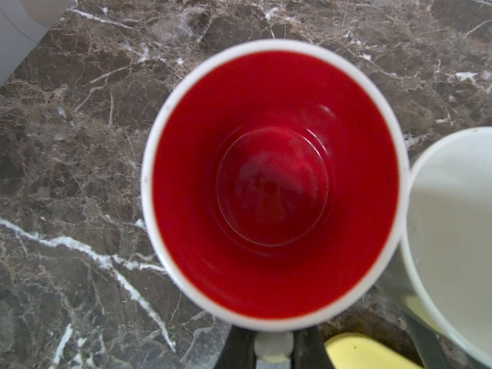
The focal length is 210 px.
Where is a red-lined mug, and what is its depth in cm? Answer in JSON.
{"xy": [320, 187], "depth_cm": 12.2}
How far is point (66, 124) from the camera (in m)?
0.213
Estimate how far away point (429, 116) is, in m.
0.195
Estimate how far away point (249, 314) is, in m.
0.065
